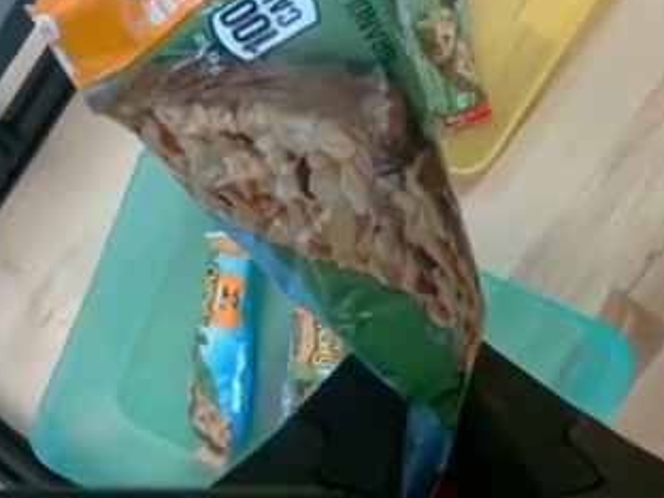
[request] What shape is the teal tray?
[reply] Rectangular with rounded corners
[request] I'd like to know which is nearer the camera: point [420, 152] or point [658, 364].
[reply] point [420, 152]
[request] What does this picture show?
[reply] A black gripper holds a wrapped snack bar above a teal tray with two more wrapped bars in it, with part of a yellow tray and another wrapped bar nearby.
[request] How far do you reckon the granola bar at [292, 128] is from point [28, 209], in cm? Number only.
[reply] 39.9
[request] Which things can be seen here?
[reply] Wrapped snack bars, a teal tray, a yellow tray, a black gripper, a wooden surface
